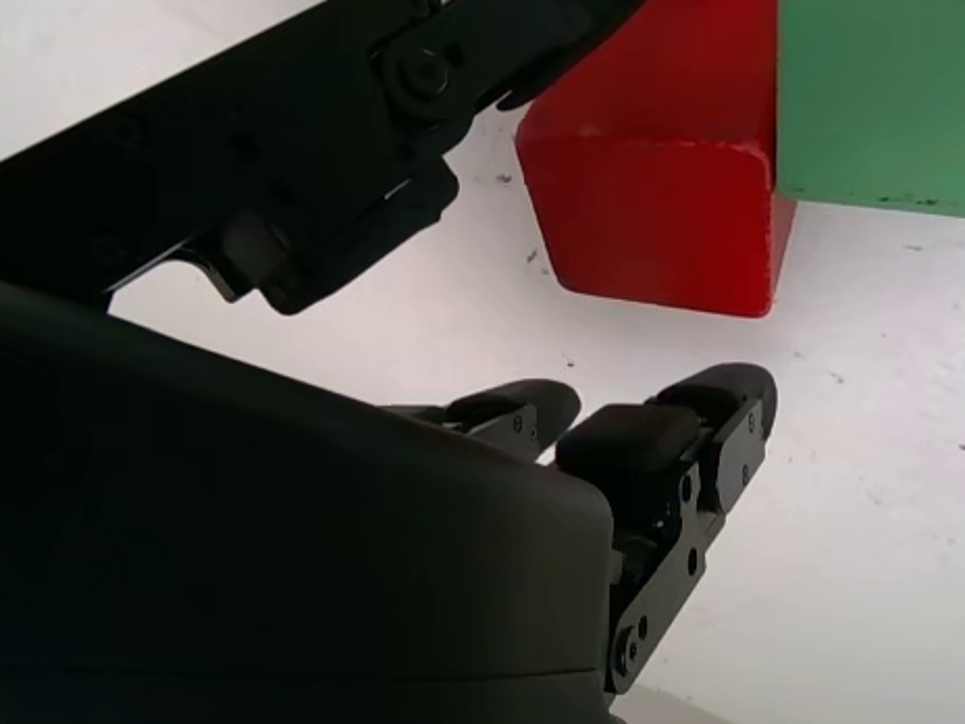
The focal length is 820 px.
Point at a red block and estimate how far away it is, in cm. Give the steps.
Pixel: (645, 150)
Edge pixels: (522, 167), (775, 145)
Size in pixels = sqrt((775 - 522)^2 + (167 - 145)^2) = 254 px
Real size ≈ 4.7 cm
Depth = focal length * real size / size in pixels = 820 * 4.7 / 254 = 15.2 cm
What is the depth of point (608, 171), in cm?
15.0
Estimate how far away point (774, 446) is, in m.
0.31
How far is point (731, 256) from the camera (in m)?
0.15
